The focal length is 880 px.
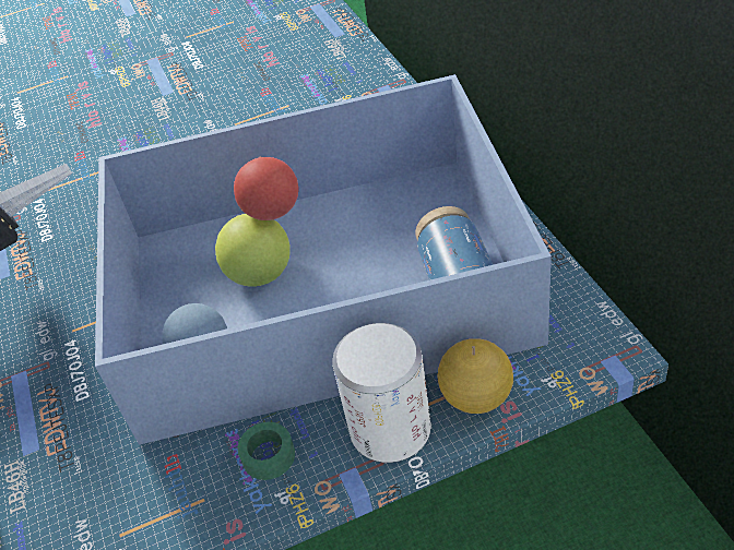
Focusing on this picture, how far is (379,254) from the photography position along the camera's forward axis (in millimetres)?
954

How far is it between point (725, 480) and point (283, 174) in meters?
0.95

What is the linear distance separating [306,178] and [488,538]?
31.67 inches

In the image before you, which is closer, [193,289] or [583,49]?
[193,289]

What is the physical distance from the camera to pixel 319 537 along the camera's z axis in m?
1.55

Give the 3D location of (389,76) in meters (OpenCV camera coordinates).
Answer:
(0.031, -0.271, 1.197)

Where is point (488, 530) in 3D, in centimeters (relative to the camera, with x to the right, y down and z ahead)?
(21.1, 44.4, 152.4)

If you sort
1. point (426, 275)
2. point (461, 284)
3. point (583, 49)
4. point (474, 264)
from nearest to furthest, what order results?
point (461, 284), point (474, 264), point (426, 275), point (583, 49)

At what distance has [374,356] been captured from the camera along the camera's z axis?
71.8 cm

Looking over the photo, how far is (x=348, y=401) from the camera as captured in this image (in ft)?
2.37

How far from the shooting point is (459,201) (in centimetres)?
99.8

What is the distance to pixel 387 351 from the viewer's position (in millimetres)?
720

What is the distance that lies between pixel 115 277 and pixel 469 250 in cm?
34.8

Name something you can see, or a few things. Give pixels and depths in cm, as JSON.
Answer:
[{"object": "can", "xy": [383, 391], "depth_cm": 69.6}]

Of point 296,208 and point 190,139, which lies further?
point 296,208

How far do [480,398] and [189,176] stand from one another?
1.409ft

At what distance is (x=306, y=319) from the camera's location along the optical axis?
0.75m

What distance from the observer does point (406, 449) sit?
0.76 m
